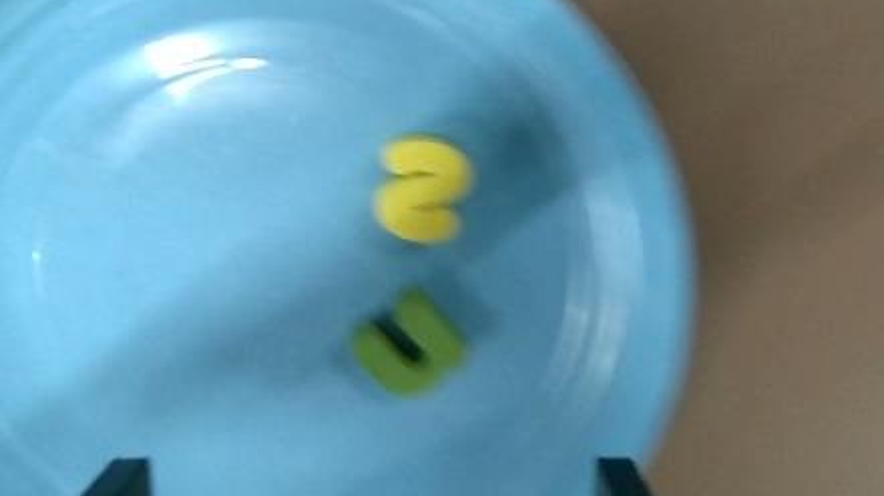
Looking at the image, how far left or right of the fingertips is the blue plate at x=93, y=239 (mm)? Left 69mm.
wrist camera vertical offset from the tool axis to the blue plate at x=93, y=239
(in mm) Up 47mm.
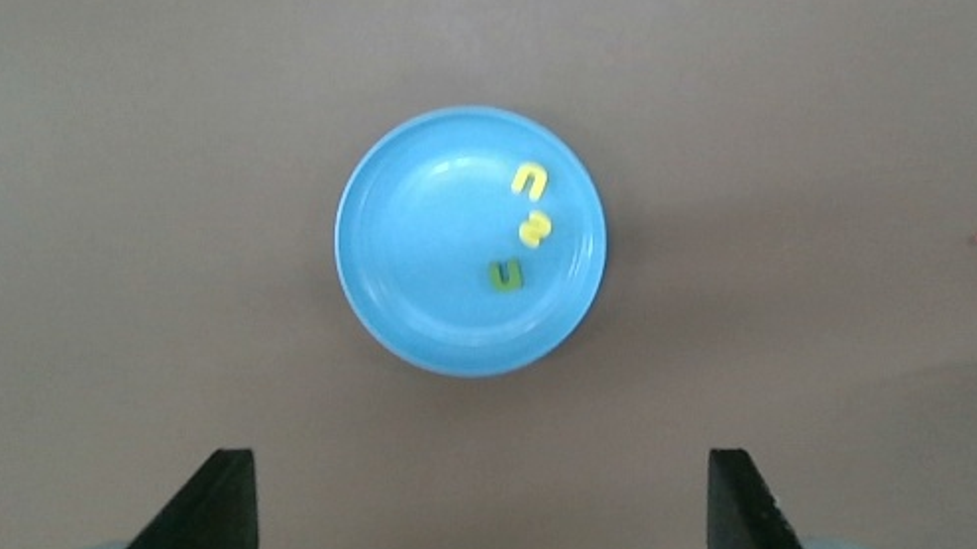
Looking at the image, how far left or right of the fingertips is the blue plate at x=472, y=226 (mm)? Left 36mm.
